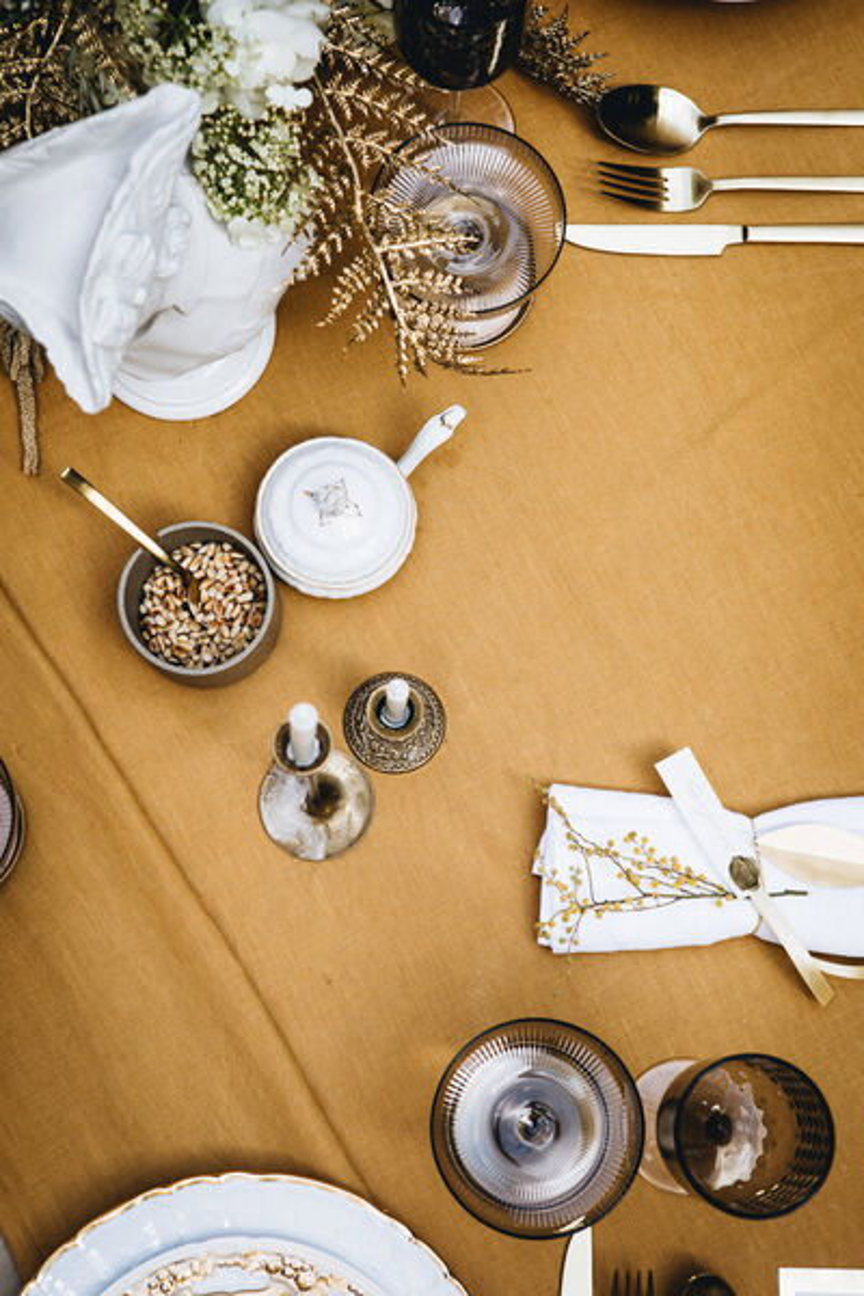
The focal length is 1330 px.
Query: In the actual world, the brown stoneware bowl at (197, 672) is how far from the amber ribbed wine glass at (536, 1128), in cm?
Result: roughly 29.1 cm
Query: From this vantage point, how far off is the brown stoneware bowl at (197, 672), in cm?
Result: roughly 66.5 cm
Query: Give an estimate of the distance between the white ceramic pot with handle at (342, 510) and the white ribbon at (739, 843). I need it in cm.
Result: roughly 27.4 cm
Query: does the amber ribbed wine glass at (536, 1128) exceed 55 cm in distance from the camera
Yes or no?
Result: yes
Query: Between the point at (70, 625) and the point at (729, 601), what's the distance, in cm?
Result: roughly 35.8 cm
Query: Give me the range from the camera to the white ribbon at (739, 843). I need it in cm.
Result: roughly 70.9 cm
